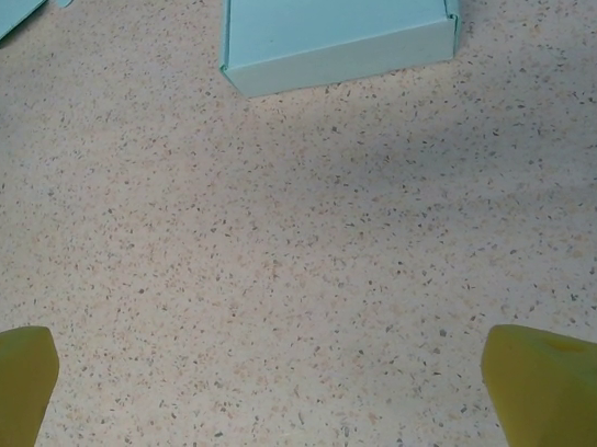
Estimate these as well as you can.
To line the gripper up with the folded box seen at (337, 3), it should move 4.6 centimeters to the right and 5.7 centimeters up.
The distance between the lens and the folded box seen at (337, 3) is 27.6 centimeters.
